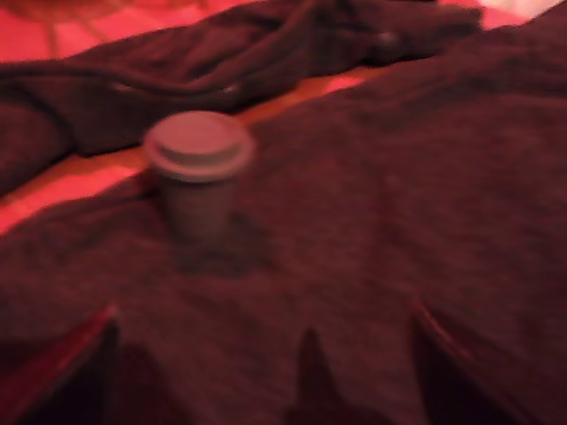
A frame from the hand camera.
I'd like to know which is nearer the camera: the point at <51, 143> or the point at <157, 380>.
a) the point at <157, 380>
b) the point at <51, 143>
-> a
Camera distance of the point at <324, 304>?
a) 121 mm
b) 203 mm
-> b
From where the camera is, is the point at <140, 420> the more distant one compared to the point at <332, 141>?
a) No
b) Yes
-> a
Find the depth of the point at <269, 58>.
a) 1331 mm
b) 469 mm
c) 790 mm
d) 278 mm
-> d
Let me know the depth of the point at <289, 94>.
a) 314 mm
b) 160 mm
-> a
